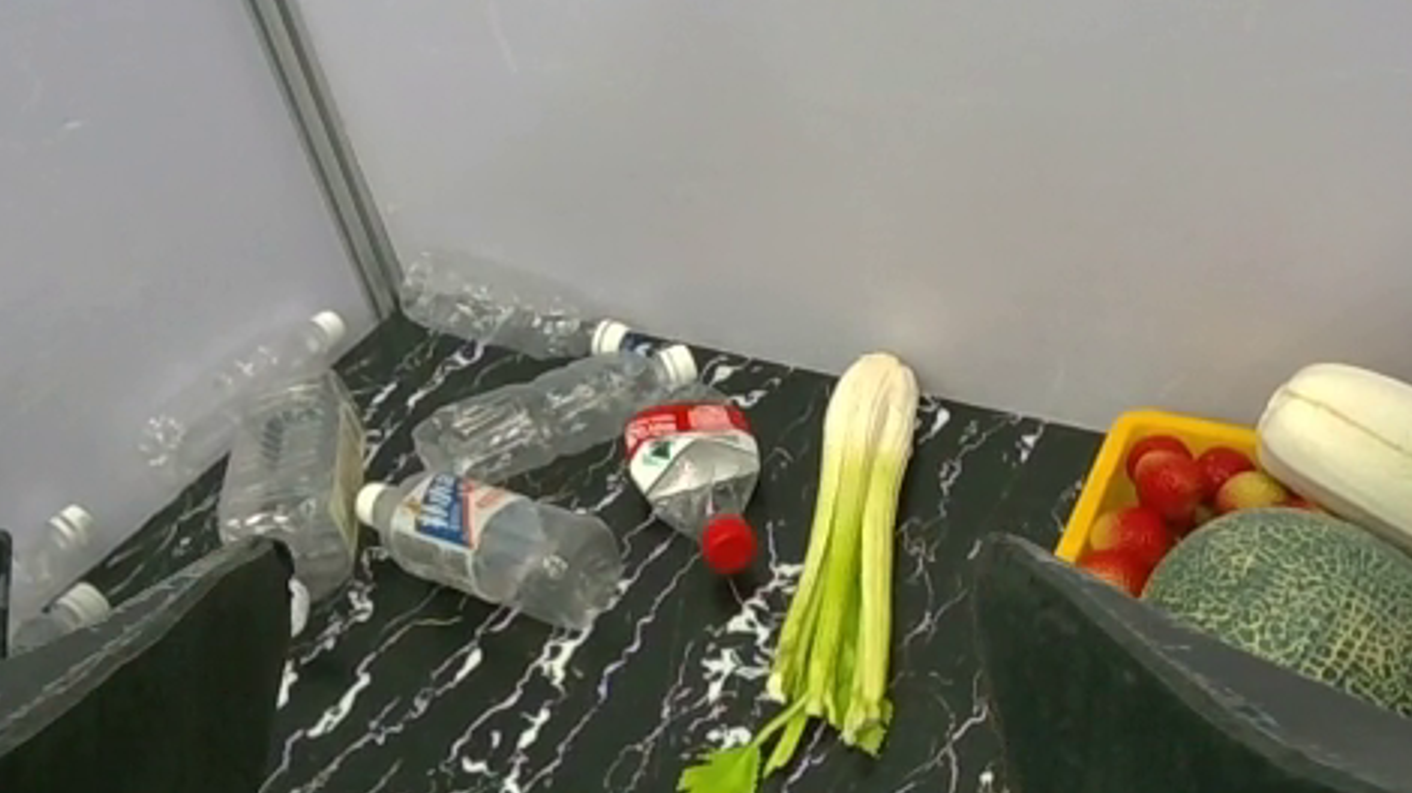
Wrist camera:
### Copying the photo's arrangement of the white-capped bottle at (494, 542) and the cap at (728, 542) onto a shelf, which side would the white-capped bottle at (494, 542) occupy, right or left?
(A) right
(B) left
(B) left

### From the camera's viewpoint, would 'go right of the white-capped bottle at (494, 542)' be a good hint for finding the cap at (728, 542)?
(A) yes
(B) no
(A) yes

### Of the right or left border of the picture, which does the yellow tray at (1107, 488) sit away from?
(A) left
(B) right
(A) left

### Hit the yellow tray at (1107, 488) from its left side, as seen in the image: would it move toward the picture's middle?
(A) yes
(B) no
(B) no

